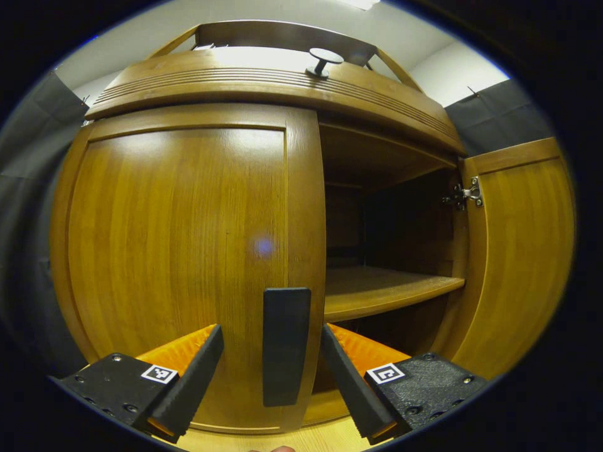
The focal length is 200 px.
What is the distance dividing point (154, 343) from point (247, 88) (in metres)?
0.267

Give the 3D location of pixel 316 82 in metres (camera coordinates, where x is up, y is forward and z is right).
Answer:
(0.176, 0.165, 0.024)

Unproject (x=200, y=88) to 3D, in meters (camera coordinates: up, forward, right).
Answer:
(0.149, 0.127, -0.087)

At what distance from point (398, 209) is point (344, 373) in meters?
0.418

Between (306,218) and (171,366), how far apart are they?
14.1 cm

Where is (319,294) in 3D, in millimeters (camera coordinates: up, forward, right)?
(-59, 146, 15)

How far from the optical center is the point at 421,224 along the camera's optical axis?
1.159ft

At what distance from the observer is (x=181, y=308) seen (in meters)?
0.116

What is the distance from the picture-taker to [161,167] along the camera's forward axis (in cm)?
12.0

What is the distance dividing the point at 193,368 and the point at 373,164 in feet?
1.199

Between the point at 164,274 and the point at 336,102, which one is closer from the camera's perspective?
the point at 164,274

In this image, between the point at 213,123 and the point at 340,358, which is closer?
the point at 340,358

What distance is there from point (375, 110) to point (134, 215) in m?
0.259

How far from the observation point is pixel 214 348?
4.07 inches

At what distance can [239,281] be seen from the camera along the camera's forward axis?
0.430 feet

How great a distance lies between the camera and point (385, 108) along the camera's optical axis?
18.6cm

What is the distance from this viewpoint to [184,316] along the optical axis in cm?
11.6

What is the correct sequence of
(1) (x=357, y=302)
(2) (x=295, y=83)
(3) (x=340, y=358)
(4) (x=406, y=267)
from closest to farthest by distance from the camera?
(3) (x=340, y=358)
(2) (x=295, y=83)
(1) (x=357, y=302)
(4) (x=406, y=267)

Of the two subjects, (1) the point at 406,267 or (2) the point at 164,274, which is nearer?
(2) the point at 164,274

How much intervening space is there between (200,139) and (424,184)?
0.383m

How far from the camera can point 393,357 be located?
0.266ft

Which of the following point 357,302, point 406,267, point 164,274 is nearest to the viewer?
point 164,274

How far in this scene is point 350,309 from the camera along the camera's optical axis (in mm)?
182
